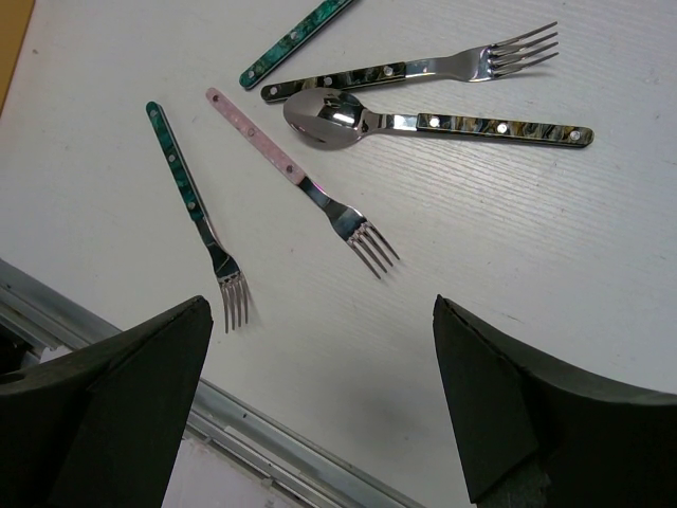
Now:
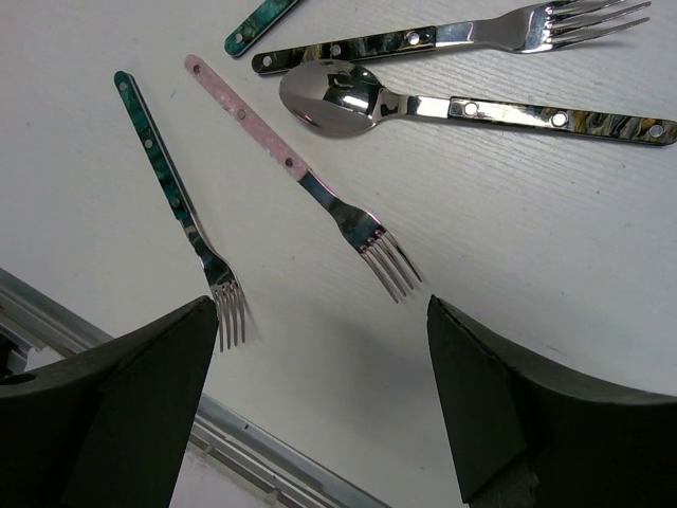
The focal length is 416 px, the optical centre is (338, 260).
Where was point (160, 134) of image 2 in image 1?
[181, 151]
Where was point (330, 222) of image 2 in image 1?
[323, 219]
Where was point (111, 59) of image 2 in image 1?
[144, 93]
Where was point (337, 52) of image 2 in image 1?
[329, 82]
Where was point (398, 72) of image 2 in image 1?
[377, 98]
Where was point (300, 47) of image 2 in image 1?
[300, 79]
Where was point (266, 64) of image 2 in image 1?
[272, 93]
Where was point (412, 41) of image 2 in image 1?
[387, 74]
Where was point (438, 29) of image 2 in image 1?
[407, 64]
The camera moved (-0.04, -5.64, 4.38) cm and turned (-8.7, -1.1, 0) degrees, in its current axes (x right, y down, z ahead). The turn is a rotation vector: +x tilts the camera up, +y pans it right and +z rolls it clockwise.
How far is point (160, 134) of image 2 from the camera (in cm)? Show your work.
Same point in image 1: (181, 151)
Lens distortion: small
With the camera's turn undone = (181, 151) rotated by (8.7, 1.1, 0) degrees = (182, 81)
Parallax in y = 81 - 134 = -53 px
Pixels from centre = 81 - 260 = -179 px
Depth = (focal length * move down - pixels from centre * move ahead) / parallax = (416 * (-5.64) - (-179) * 4.38) / (-53) = (-2346.24 - (-784.02)) / (-53) = -1562.22 / (-53) = 29.5 cm
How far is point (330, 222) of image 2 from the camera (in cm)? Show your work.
Same point in image 1: (323, 219)
Lens distortion: small
With the camera's turn undone = (323, 219) rotated by (8.7, 1.1, 0) degrees = (331, 154)
Parallax in y = 154 - 222 = -68 px
Pixels from centre = 154 - 260 = -106 px
Depth = (focal length * move down - pixels from centre * move ahead) / parallax = (416 * (-5.64) - (-106) * 4.38) / (-68) = (-2346.24 - (-464.28)) / (-68) = -1881.96 / (-68) = 27.7 cm
